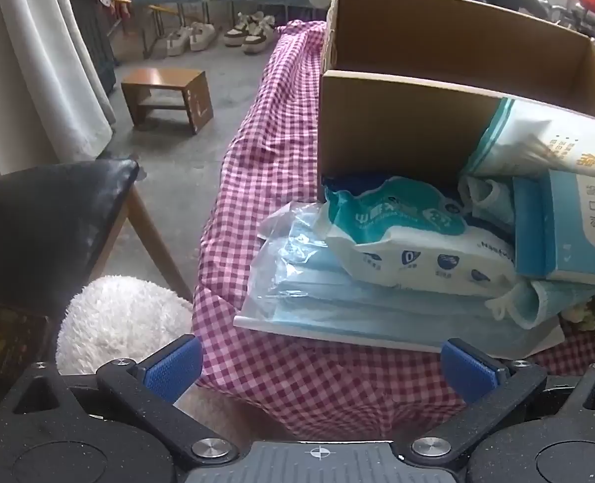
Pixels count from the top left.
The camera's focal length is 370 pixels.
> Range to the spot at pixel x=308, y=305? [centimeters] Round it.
23
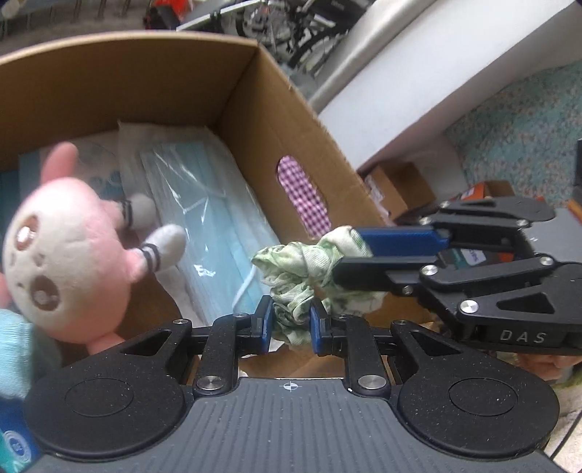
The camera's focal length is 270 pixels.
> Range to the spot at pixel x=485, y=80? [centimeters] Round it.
64
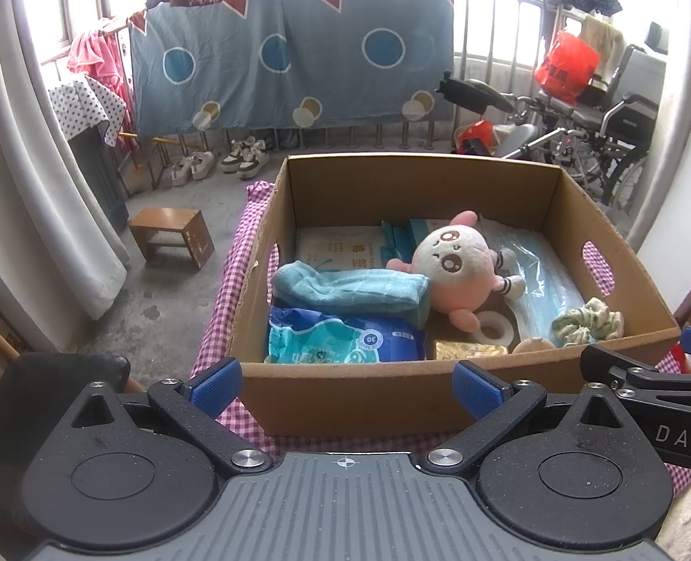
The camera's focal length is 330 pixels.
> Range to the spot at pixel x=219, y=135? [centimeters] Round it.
165
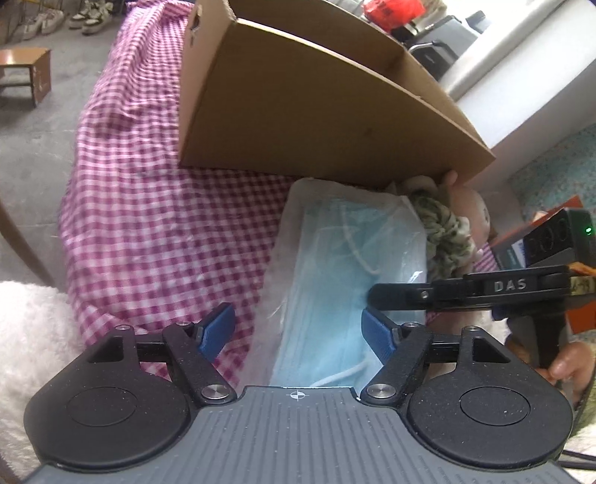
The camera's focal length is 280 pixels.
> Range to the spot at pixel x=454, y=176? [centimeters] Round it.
29
